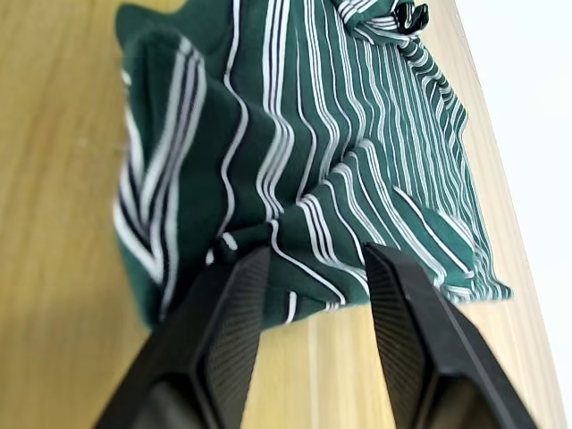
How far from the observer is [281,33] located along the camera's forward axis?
5.69 inches

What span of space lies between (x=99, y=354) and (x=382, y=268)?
8.7 centimetres

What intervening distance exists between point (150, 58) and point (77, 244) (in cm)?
6.3

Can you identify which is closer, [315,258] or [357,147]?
[315,258]

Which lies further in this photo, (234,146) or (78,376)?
(234,146)

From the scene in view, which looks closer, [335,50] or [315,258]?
[315,258]

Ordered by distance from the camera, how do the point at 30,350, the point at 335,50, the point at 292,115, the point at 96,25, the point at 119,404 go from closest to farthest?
1. the point at 119,404
2. the point at 30,350
3. the point at 96,25
4. the point at 292,115
5. the point at 335,50

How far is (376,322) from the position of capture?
8.3 centimetres

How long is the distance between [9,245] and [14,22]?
7.2cm

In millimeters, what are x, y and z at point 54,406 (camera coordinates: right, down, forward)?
(-63, 47, 72)

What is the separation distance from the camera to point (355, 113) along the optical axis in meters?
0.183

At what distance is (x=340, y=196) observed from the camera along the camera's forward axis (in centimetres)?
14.3

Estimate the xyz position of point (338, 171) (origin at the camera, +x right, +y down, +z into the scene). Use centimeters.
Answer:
(2.7, -3.2, 14.9)

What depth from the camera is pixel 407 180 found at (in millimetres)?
213

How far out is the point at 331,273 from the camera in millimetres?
121

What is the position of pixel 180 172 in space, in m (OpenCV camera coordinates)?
(-0.036, -0.019, 0.090)

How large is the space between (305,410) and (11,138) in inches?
5.82

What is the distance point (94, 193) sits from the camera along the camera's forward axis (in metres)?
0.090

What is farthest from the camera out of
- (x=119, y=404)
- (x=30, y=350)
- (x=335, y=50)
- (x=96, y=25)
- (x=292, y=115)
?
(x=335, y=50)

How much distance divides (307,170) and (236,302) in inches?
3.35

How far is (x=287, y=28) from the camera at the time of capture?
0.149 meters

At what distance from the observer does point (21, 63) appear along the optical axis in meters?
0.082

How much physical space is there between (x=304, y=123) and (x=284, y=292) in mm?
87
